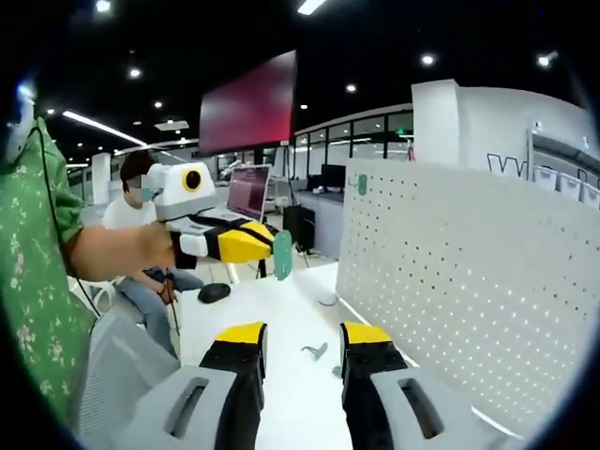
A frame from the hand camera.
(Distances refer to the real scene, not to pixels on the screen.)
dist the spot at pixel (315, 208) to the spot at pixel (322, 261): 0.7 m
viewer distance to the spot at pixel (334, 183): 3.0 m
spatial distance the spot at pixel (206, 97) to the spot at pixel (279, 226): 3.0 m
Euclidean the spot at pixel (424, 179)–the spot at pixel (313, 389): 0.4 m
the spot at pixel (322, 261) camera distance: 2.5 m
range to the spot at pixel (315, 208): 2.7 m
